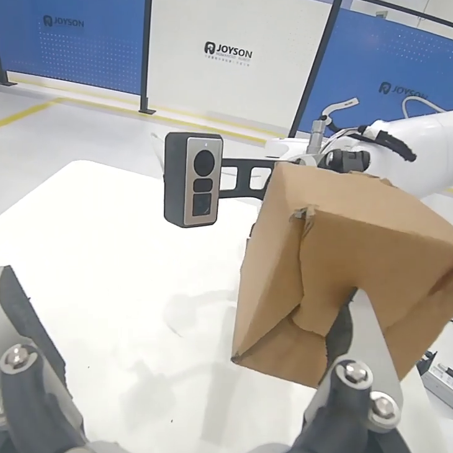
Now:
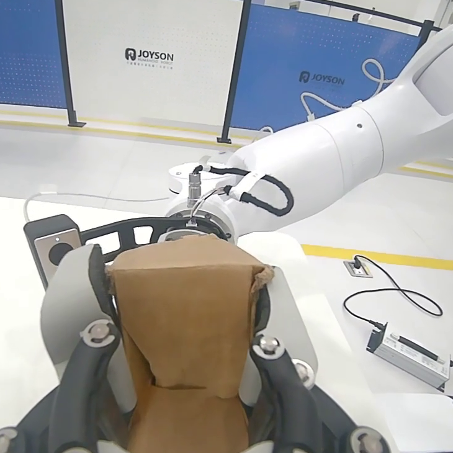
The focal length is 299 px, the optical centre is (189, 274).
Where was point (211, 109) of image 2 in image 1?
[281, 110]
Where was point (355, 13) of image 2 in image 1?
[447, 28]
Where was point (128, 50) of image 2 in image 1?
[207, 43]
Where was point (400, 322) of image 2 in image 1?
[451, 355]
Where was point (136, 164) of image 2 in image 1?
hidden
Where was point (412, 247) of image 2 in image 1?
out of view
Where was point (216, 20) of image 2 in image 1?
[300, 21]
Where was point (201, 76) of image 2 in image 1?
[276, 76]
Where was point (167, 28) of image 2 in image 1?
[250, 25]
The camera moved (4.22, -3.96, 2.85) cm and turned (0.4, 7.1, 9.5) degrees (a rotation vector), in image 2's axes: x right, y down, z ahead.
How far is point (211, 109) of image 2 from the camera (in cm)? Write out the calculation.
In image 1: (281, 110)
Lens distortion: small
Corrected for the turn = (281, 110) rotated by (-0.4, -7.1, -9.5) degrees = (215, 107)
Disparity in x = 215 - 211 = 4 px, too small to triangulate
Depth ≈ 262.9 cm
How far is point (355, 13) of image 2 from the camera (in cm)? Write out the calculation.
In image 1: (447, 28)
Lens distortion: too large to triangulate
Depth ≈ 216.8 cm
